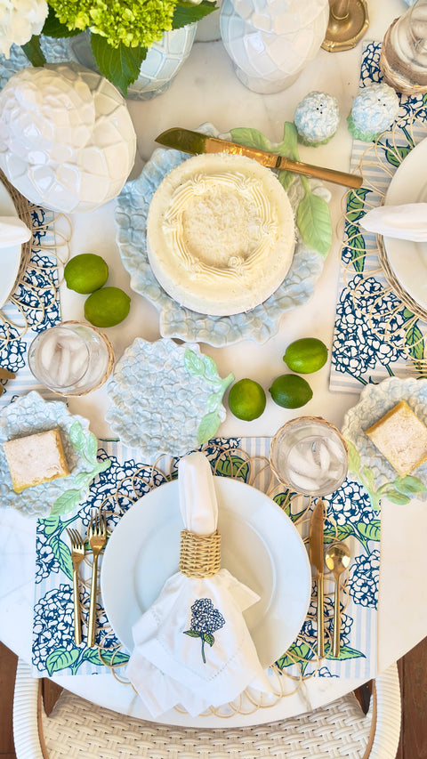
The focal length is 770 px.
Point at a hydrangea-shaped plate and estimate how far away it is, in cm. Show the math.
Pixel: (167, 305)
Opposite edges: (117, 202), (279, 318)
Apparent size = sqrt((279 - 117)^2 + (318 - 202)^2) = 199 px
Actual size: about 26.5 cm
Depth = focal length * actual size / apparent size = 770 * 26.5 / 199 = 102.5 cm
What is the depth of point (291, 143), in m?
1.032
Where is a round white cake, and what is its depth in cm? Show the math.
Pixel: (220, 233)
Opposite edges: (218, 315), (221, 153)
Apparent size = sqrt((221 - 218)^2 + (315 - 153)^2) = 162 px
Actual size: about 20.3 cm
Depth = focal length * actual size / apparent size = 770 * 20.3 / 162 = 96.5 cm
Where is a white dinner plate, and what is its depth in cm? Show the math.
Pixel: (241, 553)
Opposite edges: (106, 548), (310, 575)
Apparent size = sqrt((310 - 106)^2 + (575 - 548)^2) = 206 px
Actual size: about 28.2 cm
Depth = focal length * actual size / apparent size = 770 * 28.2 / 206 = 105.4 cm
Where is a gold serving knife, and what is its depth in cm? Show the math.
Pixel: (257, 155)
Opposite edges: (161, 133), (362, 181)
Apparent size = sqrt((362 - 161)^2 + (181 - 133)^2) = 207 px
Actual size: about 27.4 cm
Depth = focal length * actual size / apparent size = 770 * 27.4 / 207 = 101.9 cm
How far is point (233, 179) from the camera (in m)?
0.957
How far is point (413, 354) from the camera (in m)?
1.063
